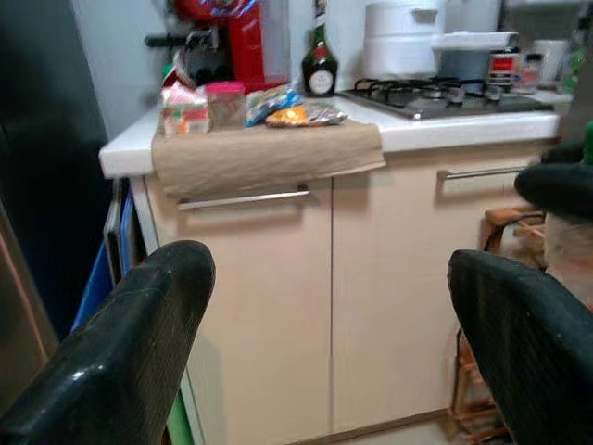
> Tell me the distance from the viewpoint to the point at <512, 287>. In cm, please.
7
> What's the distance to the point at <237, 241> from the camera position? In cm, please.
61
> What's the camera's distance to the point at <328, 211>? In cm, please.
62
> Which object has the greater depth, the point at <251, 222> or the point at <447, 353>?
point at <447, 353>
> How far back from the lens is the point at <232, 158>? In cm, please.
52
